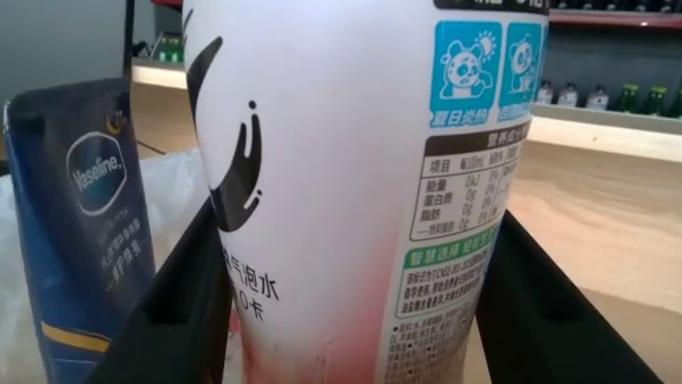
farther from viewpoint the point at [36, 74] vs the point at [69, 338]: the point at [36, 74]
point-to-point distance the point at [36, 74]–the point at [185, 124]: 0.167 meters
range the point at [29, 164] to the point at [69, 338]: 0.064 meters
which nearer the point at [29, 164] or the point at [79, 46]: the point at [29, 164]
the point at [49, 320] distance to camera: 0.145 meters
estimated depth of the point at [653, 252]: 0.400 meters
